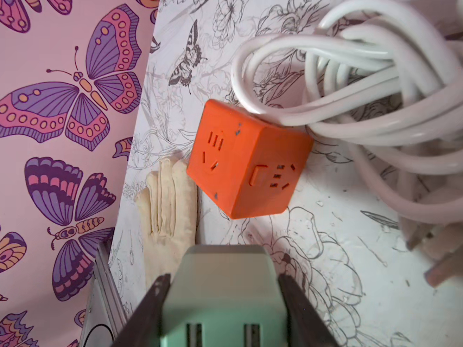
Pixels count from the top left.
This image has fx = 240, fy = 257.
Operator: How much is the width of the orange cube socket in centimeters? Answer in JSON.
Robot: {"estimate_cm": 8.1}
Operator: Need depth of the mint-green plug from the camera. (in centimeters) Answer in JSON.
Robot: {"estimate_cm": 8.3}
